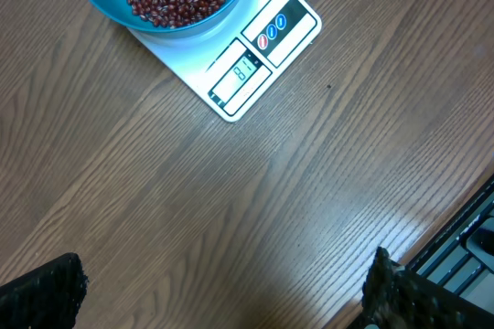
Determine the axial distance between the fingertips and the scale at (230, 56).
27.4 cm from the fingertips.
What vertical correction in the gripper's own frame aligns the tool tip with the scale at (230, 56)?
The gripper should go 3.6 cm up.
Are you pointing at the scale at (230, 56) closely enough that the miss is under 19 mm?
no
